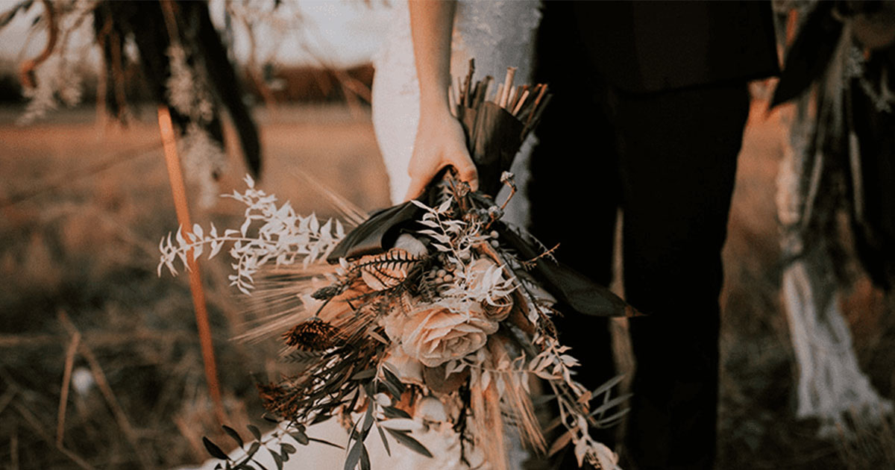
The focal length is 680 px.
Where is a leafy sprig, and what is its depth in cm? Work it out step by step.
Position in the image: (258, 242)
Opposite edges: (159, 249), (344, 227)
Size in the image = sqrt((344 - 159)^2 + (249 - 227)^2) = 186 px
True size: about 20.6 cm
Distance = focal length * true size / size in the image = 680 * 20.6 / 186 = 75.3 cm
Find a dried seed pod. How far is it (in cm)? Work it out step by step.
Position in the image: (386, 268)
Opposite edges: (361, 277), (421, 257)
Size in the image = sqrt((421 - 361)^2 + (277 - 257)^2) = 63 px
True size: about 6.5 cm
Distance = focal length * true size / size in the image = 680 * 6.5 / 63 = 70.2 cm
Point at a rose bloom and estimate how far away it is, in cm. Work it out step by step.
Position in the image: (440, 332)
Opposite edges: (388, 336), (497, 327)
Size in the image = sqrt((497 - 388)^2 + (336 - 327)^2) = 109 px
True size: about 11.0 cm
Distance = focal length * true size / size in the image = 680 * 11.0 / 109 = 68.6 cm
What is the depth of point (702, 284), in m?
0.94
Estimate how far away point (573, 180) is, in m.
1.02
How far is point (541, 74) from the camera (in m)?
0.95
